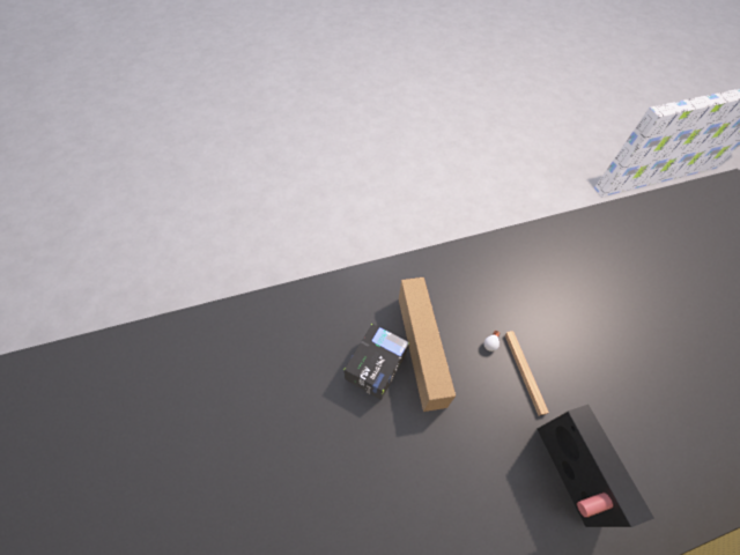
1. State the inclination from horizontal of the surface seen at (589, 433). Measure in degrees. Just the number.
1
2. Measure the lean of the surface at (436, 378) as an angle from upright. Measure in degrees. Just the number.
90
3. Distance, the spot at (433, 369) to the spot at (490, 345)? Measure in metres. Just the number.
0.14
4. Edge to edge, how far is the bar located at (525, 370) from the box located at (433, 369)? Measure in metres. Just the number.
0.14
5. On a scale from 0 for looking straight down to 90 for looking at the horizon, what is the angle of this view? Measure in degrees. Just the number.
33
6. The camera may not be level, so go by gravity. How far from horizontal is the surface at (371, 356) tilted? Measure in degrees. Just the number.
0
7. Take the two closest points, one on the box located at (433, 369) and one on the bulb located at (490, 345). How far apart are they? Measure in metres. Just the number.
0.09
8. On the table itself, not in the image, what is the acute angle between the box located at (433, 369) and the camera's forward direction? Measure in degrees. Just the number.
10
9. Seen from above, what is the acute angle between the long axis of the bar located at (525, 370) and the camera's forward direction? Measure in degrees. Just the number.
13
